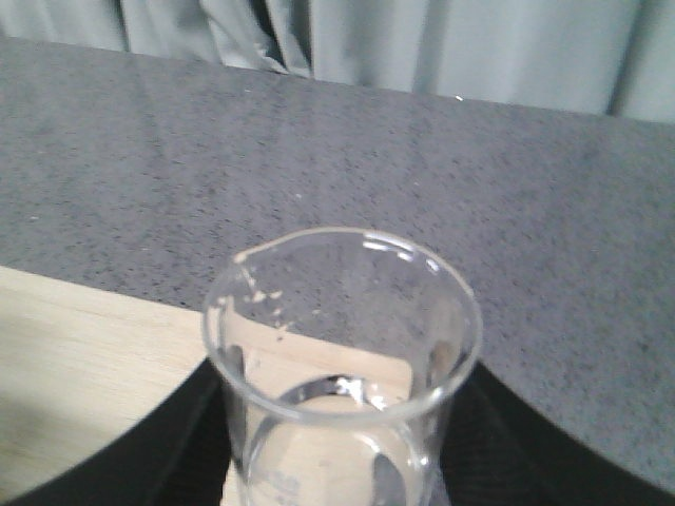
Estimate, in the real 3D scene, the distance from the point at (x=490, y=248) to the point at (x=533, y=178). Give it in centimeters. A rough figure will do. 9 centimeters
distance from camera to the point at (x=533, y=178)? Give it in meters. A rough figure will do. 0.42 meters
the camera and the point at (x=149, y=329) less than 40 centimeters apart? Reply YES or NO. YES
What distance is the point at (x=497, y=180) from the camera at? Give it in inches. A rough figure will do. 16 inches
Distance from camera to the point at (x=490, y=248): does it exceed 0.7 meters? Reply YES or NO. NO
